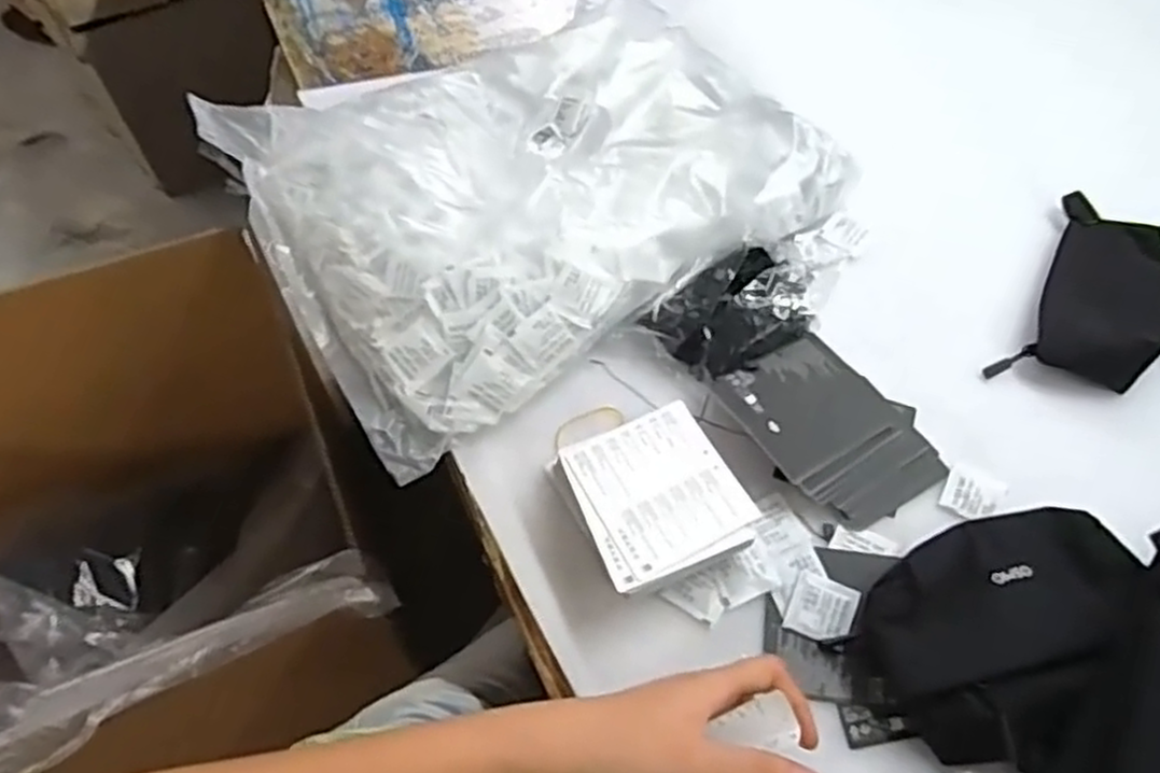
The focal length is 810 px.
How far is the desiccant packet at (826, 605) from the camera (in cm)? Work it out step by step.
Opposite edges: (789, 597), (853, 620)
True size ≈ 4.3 cm
Size in pixels = √((853 - 789)² + (620 - 597)²) = 68 px
Distance = focal length × true size / size in pixels = 810 × 4.3 / 68 = 51.2 cm
